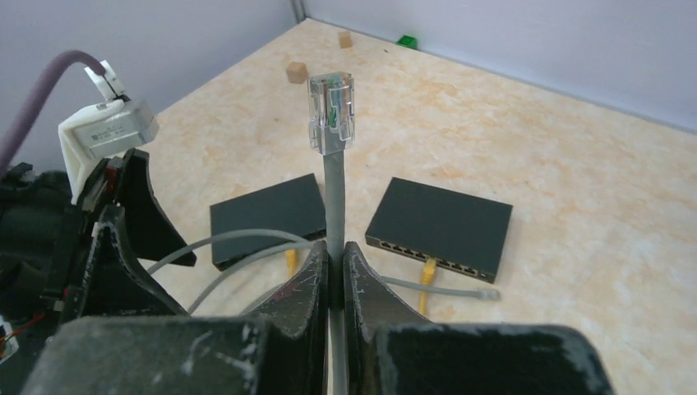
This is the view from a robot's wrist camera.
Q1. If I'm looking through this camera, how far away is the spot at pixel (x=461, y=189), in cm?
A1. 49.4

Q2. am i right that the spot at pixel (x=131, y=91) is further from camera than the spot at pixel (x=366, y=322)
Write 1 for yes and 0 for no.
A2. 1

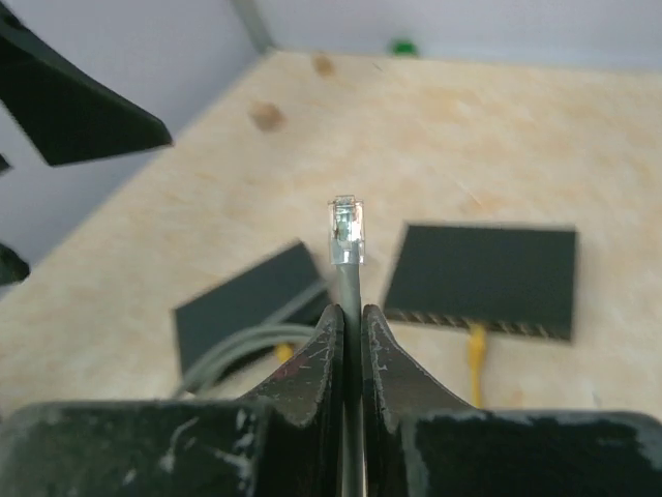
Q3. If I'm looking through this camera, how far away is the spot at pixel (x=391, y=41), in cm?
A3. 73.7

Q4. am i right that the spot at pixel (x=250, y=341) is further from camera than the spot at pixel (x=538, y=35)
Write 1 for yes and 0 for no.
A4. 0

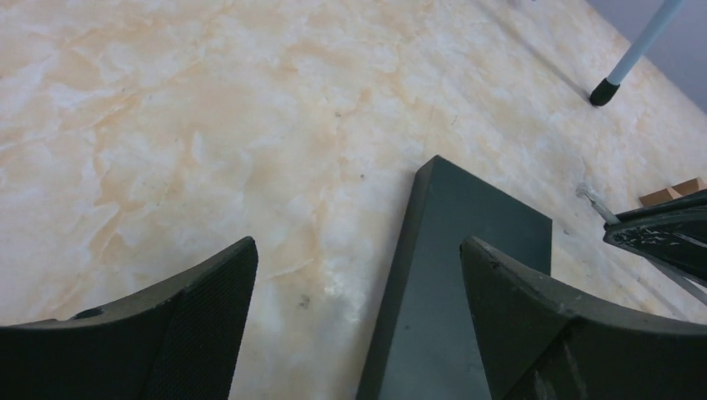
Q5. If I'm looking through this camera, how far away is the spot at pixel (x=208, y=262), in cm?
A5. 11.4

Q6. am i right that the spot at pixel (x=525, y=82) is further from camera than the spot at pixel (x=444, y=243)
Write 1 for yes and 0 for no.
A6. 1

